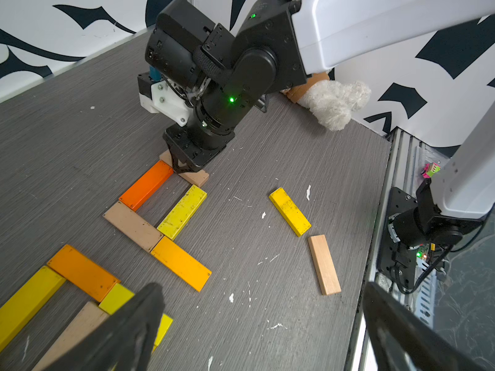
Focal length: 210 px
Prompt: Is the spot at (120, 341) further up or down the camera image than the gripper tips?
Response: down

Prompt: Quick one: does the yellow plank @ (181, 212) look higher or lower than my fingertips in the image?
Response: higher

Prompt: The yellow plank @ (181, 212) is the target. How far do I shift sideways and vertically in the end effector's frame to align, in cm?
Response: left 12.5 centimetres; down 11.3 centimetres

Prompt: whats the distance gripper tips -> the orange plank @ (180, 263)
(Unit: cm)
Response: 25.1 centimetres

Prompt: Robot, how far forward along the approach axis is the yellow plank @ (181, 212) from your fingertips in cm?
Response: 21.9 centimetres

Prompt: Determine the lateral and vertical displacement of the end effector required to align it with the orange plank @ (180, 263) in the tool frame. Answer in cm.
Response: left 11.5 centimetres; down 15.6 centimetres

